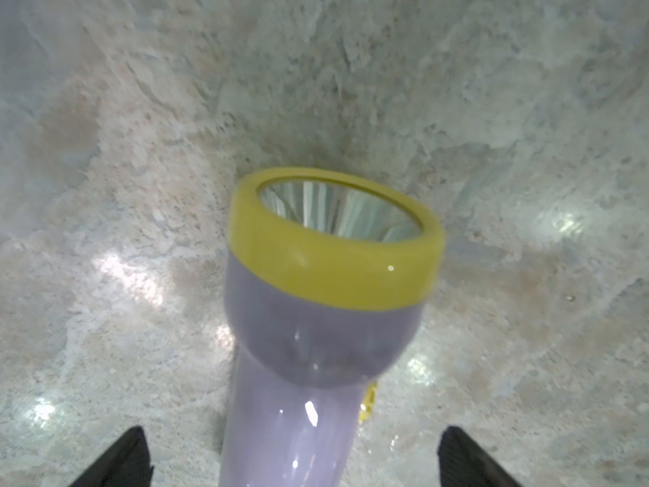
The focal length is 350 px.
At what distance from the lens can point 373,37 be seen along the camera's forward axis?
87mm

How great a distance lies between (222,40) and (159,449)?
13.1 cm

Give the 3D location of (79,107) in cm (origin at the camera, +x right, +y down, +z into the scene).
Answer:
(-6.1, -3.2, 8.2)

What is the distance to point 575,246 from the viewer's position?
0.12 m

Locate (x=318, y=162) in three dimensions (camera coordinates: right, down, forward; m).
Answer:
(-0.002, -0.021, 0.096)

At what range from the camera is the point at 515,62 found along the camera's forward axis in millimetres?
95

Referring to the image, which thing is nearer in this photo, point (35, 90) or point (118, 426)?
point (35, 90)

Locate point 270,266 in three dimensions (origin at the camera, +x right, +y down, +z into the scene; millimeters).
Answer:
(-10, 4, 61)

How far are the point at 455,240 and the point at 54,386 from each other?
0.452 ft

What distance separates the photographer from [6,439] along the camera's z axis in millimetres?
117

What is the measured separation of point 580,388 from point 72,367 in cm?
18.3

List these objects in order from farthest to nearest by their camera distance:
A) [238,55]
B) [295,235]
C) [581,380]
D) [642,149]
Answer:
[581,380], [642,149], [238,55], [295,235]

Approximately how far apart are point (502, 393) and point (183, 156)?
0.14 meters

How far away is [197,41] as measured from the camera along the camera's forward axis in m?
0.08

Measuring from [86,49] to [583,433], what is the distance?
0.697 feet

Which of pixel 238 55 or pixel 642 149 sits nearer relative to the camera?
pixel 238 55

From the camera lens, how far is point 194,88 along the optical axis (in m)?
0.09

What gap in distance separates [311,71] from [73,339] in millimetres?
104

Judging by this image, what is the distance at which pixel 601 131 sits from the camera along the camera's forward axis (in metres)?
0.10

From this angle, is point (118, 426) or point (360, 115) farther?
point (118, 426)

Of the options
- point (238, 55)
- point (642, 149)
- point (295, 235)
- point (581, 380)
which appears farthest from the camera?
point (581, 380)

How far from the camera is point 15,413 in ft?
0.37

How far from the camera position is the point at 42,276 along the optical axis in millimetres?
97
